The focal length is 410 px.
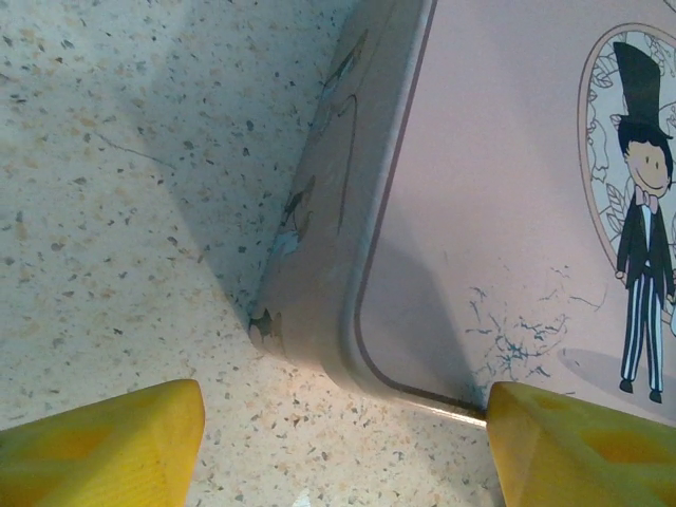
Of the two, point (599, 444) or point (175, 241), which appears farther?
point (175, 241)

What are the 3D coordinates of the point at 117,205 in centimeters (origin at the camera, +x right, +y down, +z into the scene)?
(-7.8, -1.7, 14.5)

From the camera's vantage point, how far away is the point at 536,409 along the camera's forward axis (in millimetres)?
75

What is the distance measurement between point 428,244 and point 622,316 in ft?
0.24

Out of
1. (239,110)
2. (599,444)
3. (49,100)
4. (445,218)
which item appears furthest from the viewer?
(239,110)

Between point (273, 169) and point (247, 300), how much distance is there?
0.181 feet

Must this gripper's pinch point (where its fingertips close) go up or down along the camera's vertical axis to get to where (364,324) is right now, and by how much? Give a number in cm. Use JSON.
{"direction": "up", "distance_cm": 1.9}

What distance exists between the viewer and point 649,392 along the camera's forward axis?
0.402ft

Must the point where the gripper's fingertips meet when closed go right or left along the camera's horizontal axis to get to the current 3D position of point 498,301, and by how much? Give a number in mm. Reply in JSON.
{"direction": "right", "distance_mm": 38}

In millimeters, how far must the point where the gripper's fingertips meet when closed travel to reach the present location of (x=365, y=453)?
94

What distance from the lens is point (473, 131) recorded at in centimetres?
10.7

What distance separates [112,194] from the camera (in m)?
0.14

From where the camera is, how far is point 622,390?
0.12 metres

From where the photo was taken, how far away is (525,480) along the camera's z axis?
76 millimetres

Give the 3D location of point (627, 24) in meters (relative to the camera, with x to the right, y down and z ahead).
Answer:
(0.106, -0.084, 0.149)

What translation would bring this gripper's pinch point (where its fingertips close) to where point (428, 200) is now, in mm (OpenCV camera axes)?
(20, -47, 4)

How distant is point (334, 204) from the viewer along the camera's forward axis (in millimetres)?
117

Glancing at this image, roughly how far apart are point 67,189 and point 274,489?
13.1 cm

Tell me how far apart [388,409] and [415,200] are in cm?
11.7

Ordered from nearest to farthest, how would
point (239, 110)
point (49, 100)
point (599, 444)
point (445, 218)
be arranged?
point (599, 444), point (445, 218), point (49, 100), point (239, 110)

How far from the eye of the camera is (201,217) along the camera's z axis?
157mm

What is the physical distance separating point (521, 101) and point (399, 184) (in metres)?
0.05

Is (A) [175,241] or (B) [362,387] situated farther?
(A) [175,241]

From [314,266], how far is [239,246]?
5.7 cm

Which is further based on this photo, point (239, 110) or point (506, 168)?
point (239, 110)

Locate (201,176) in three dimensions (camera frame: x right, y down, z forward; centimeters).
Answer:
(-5.3, -2.9, 15.9)

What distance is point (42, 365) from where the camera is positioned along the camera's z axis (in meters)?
0.13
